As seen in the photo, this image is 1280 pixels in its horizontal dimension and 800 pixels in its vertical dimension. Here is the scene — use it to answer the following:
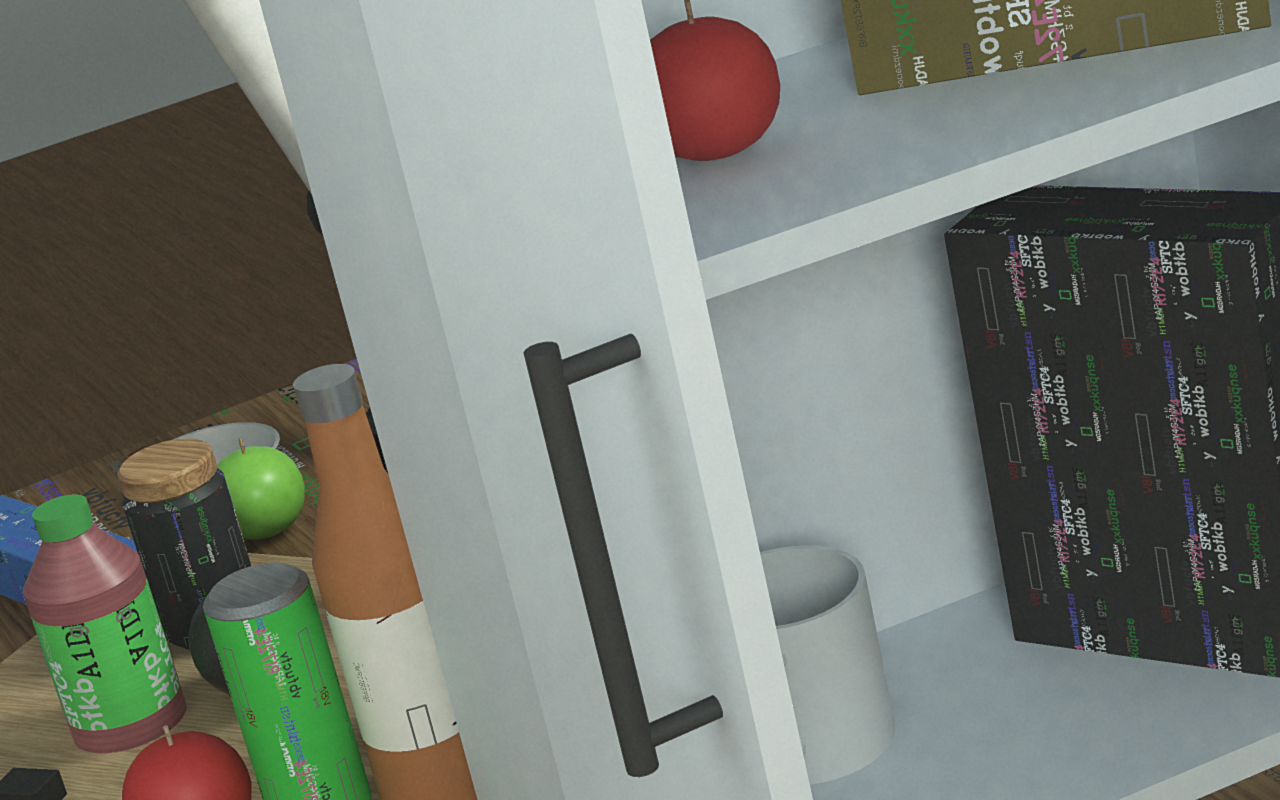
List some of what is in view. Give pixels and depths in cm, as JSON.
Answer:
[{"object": "bottle", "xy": [100, 632], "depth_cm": 144.1}]

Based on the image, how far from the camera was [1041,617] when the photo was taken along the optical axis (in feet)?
4.36

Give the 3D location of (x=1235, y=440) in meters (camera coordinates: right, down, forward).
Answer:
(0.271, 0.018, 1.219)

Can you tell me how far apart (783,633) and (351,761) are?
24.6 centimetres

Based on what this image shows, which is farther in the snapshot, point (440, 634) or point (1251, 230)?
point (440, 634)

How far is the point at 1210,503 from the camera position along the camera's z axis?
1242mm

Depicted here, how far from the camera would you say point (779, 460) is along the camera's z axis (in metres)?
1.33

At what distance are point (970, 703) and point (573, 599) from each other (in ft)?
1.24

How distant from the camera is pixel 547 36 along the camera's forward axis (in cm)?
79.8

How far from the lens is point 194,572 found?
153.4 centimetres

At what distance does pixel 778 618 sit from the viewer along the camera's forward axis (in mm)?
1318

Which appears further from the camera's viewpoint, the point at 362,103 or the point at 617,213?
the point at 362,103

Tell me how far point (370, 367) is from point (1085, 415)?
1.101 feet

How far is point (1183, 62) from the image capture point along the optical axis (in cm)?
113.7

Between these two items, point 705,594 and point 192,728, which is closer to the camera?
point 705,594

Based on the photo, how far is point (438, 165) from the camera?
0.94 meters

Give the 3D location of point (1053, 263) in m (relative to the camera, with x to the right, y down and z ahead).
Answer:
(0.190, -0.063, 1.232)

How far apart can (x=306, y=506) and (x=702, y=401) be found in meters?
0.95
